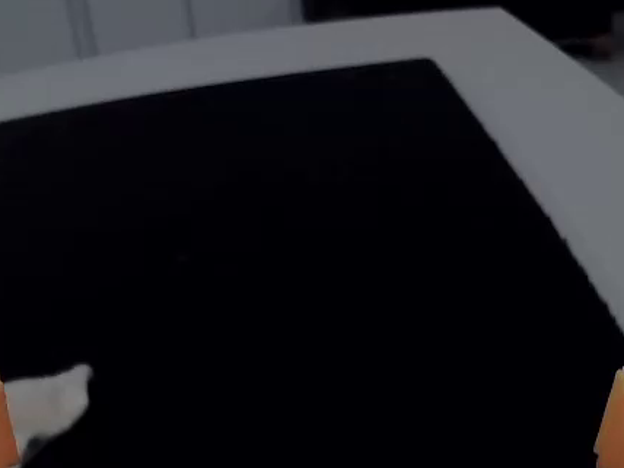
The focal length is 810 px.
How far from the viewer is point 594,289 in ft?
1.53

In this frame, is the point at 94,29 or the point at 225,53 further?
the point at 94,29

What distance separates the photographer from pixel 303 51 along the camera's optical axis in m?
1.00

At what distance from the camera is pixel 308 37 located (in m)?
1.06

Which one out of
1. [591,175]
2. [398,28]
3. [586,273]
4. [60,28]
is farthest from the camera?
[60,28]

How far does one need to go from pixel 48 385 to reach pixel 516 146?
455 millimetres

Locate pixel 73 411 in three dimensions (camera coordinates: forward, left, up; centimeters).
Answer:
(40.6, 12.7, -9.4)

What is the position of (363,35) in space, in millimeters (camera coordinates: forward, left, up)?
(1043, -69, 264)

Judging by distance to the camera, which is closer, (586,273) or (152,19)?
(586,273)

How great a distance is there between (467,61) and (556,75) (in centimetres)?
11.1

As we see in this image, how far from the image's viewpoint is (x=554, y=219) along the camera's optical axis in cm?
57.9

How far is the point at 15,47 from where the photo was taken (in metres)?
3.32

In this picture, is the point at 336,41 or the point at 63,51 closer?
the point at 336,41

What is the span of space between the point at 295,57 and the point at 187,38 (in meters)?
2.55

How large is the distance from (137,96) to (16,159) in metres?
0.17

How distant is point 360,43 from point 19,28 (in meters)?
2.73

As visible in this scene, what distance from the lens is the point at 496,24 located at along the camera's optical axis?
106.1 cm

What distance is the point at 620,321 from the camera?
1.519 ft

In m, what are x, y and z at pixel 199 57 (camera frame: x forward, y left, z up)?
(1.019, 0.145, 0.230)

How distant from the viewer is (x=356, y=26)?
1.09m

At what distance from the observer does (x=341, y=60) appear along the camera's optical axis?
94.8cm

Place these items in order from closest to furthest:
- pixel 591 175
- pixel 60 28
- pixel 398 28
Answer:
1. pixel 591 175
2. pixel 398 28
3. pixel 60 28
